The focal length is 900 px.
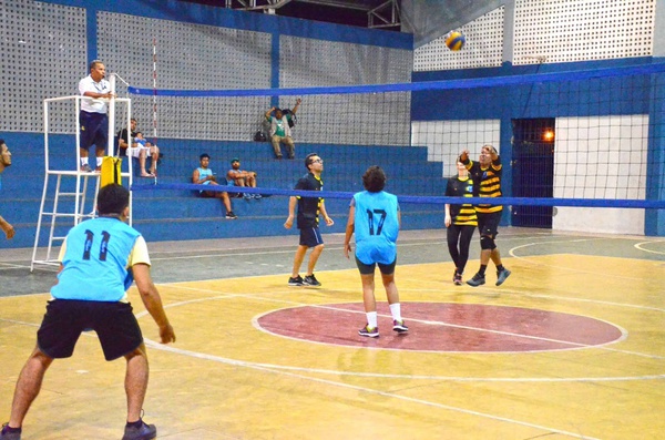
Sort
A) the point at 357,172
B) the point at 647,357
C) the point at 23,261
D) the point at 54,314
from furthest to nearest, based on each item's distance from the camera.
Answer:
the point at 357,172, the point at 23,261, the point at 647,357, the point at 54,314

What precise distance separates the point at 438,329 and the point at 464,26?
20.8 m

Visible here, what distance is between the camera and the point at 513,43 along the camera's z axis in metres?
27.2

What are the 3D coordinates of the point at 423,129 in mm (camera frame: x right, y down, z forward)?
(2958, -2940, 29188)

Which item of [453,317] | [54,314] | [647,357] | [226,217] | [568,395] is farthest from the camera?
[226,217]

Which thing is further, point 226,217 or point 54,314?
point 226,217

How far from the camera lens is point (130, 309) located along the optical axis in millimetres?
5281

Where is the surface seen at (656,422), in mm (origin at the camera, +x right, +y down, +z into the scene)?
(2100, 1314, 5844)

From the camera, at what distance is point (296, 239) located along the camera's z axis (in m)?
20.9

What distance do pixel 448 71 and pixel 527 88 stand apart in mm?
3212

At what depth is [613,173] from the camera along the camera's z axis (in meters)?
24.8

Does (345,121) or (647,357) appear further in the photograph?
(345,121)

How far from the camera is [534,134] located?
1061 inches

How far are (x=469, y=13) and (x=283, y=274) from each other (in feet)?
55.6

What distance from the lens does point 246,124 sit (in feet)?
84.2

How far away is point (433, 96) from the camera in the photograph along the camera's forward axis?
28734 mm

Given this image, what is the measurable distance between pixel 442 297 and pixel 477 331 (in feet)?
8.27

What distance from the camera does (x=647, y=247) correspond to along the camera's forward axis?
66.6 feet

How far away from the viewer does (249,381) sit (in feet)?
22.4

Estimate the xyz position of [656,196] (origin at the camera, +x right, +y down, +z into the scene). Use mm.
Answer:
(8444, -606, 23500)

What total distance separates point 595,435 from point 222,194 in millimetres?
16770

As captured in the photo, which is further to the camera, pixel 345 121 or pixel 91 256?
pixel 345 121

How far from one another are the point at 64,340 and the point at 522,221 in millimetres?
23395
